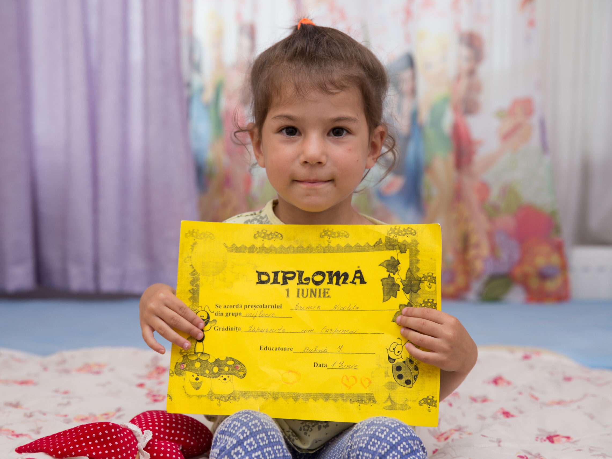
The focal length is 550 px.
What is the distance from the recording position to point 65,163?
211cm

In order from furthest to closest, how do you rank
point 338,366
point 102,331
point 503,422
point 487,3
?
point 487,3 → point 102,331 → point 503,422 → point 338,366

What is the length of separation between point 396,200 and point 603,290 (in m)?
0.91

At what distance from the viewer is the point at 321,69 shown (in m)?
0.77

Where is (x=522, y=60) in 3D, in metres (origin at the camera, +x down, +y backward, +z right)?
(-0.61, -2.00, 0.79)

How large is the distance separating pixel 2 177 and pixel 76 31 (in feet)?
2.01

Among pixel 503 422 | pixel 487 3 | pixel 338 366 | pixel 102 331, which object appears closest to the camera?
pixel 338 366

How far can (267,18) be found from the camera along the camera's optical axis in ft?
6.86

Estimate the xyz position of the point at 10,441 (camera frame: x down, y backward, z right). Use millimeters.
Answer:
(308, -790, -429)

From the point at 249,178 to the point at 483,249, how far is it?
3.01 feet

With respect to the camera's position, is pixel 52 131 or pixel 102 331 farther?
pixel 52 131

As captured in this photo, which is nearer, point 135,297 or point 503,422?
point 503,422

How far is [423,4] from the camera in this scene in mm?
2024

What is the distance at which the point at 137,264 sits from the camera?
2095 millimetres

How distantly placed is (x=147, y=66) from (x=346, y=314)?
1627 millimetres

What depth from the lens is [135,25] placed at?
6.78ft

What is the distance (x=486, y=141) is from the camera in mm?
2030

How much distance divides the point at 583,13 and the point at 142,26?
5.56 ft

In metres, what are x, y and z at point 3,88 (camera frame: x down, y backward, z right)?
(-0.53, -2.04, -1.13)

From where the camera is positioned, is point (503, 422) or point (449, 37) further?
point (449, 37)

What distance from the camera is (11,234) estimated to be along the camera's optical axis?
6.74ft

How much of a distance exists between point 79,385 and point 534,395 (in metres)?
0.92

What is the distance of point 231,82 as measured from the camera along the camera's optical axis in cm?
209
